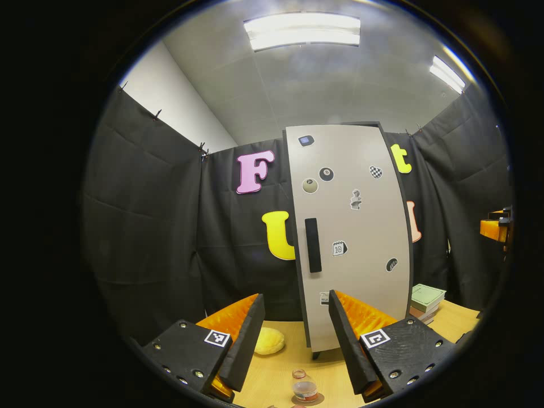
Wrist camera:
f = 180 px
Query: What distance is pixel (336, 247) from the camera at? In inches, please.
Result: 21.3 in
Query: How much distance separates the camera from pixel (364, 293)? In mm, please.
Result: 467 mm
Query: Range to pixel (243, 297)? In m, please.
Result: 0.996 m
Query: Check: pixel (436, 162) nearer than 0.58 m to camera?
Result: no
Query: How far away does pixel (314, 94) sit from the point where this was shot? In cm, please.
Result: 216.4 cm
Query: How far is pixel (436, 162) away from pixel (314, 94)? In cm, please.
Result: 205.7 cm
